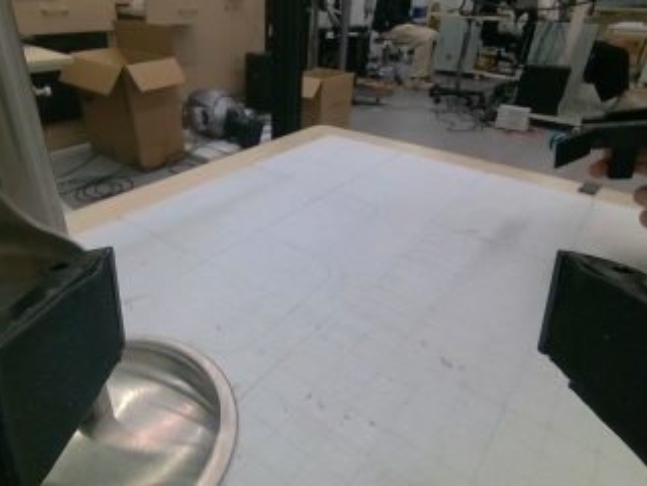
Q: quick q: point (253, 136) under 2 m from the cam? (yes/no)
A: No
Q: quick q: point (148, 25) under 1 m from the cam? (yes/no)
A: No
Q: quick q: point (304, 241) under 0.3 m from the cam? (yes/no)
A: No
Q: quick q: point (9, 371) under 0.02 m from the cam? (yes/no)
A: No
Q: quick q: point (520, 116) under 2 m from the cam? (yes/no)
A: No
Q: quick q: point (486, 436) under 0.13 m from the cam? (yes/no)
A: No
